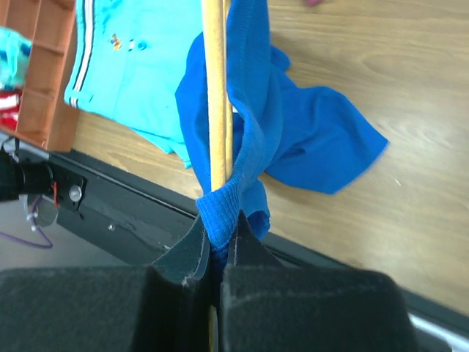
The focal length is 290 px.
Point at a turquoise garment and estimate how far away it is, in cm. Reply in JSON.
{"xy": [15, 47], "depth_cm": 49.6}
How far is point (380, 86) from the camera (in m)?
0.362
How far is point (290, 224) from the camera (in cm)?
40.9
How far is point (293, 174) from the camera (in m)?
0.391
